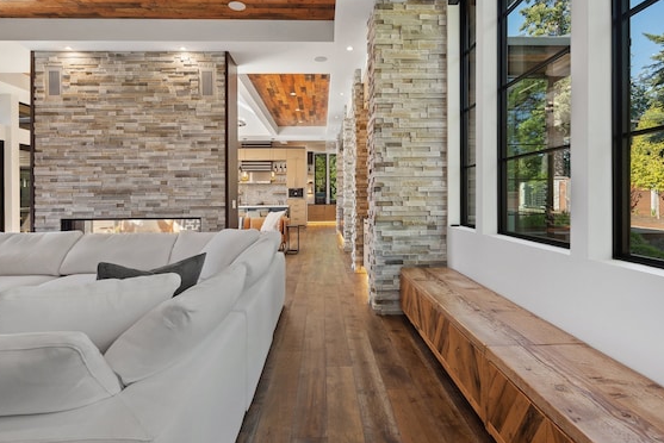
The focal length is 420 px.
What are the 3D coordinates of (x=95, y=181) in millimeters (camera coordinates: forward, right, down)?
(5510, -3037, -513)

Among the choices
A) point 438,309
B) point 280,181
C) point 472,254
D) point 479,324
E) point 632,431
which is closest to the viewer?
point 632,431

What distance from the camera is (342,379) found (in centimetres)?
252

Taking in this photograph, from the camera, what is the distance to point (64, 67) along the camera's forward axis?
17.9 feet

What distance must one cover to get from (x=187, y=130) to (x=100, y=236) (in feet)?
6.93

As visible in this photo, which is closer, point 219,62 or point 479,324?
point 479,324

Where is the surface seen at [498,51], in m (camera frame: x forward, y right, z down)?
(3.02, 1.22, -1.23)

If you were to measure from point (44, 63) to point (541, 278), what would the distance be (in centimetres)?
622

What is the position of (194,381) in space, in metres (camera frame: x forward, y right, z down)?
(1.24, -0.40, 0.47)

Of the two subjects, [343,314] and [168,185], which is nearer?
[343,314]

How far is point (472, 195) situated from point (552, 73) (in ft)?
4.73

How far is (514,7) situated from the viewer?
2825 millimetres

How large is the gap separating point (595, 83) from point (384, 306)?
2614 mm

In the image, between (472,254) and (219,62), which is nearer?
(472,254)

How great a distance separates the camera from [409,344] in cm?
312

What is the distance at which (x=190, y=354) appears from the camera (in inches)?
54.2

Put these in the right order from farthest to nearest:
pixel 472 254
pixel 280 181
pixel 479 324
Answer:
1. pixel 280 181
2. pixel 472 254
3. pixel 479 324

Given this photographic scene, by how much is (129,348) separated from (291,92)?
25.0 feet

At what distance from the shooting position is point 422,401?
87.4 inches

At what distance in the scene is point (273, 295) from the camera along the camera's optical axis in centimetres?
320

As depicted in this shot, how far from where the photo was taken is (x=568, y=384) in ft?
4.65

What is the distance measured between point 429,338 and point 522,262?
79 centimetres

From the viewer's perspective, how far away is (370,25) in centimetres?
419
